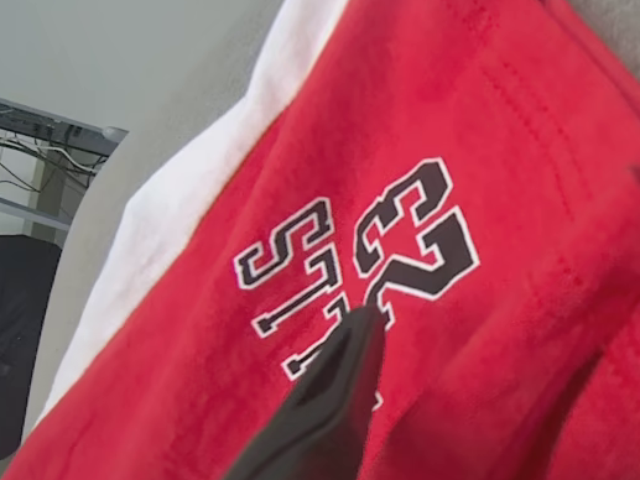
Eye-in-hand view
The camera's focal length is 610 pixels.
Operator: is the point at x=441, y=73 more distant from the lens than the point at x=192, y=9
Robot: No
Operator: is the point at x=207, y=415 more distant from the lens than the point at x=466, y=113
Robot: Yes
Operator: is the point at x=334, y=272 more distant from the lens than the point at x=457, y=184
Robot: Yes
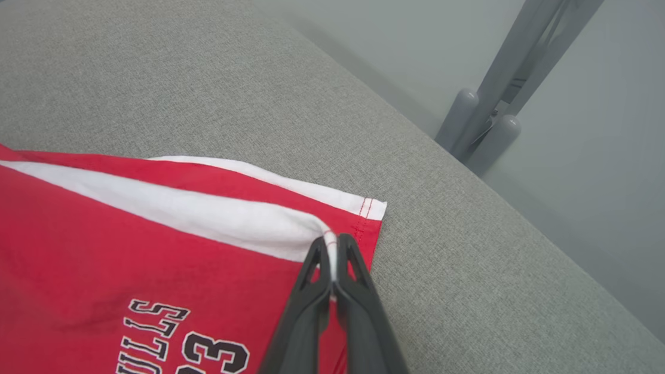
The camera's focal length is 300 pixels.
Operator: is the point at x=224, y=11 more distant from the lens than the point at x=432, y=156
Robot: Yes
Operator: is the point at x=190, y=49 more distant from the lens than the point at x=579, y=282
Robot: Yes
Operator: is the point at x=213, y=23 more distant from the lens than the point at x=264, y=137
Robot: Yes
